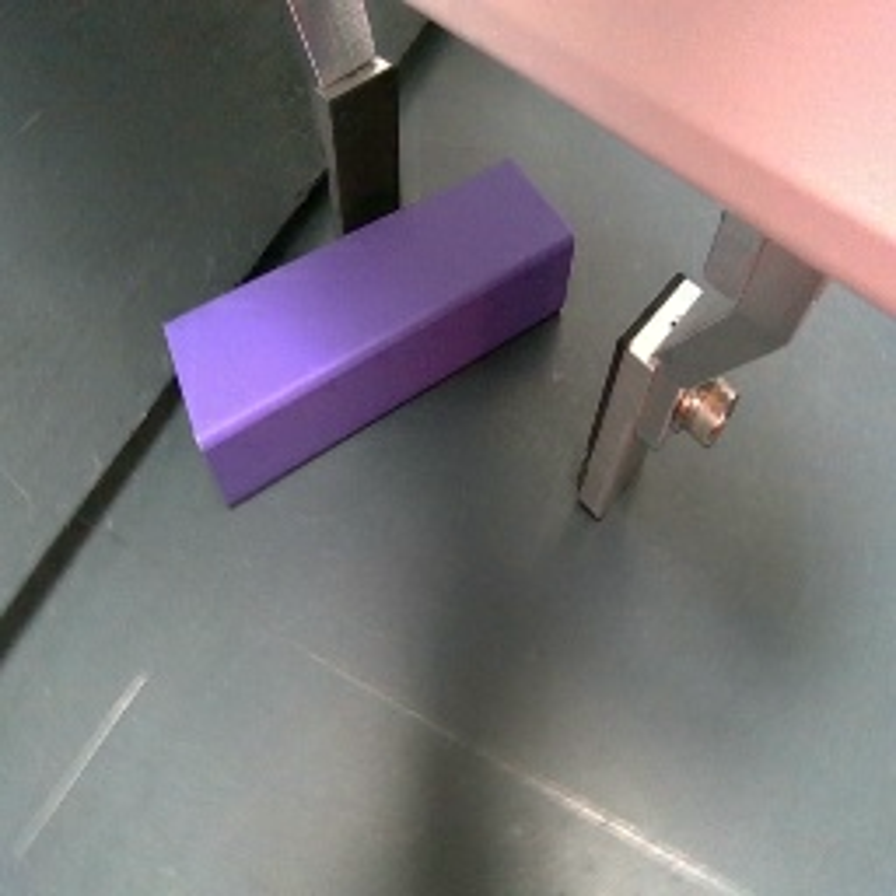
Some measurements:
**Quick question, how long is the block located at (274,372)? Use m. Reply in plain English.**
Based on the photo, the length of the block located at (274,372) is estimated at 0.098 metres.

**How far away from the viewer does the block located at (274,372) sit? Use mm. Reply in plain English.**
From the viewpoint of this photo, the block located at (274,372) is 123 millimetres away.

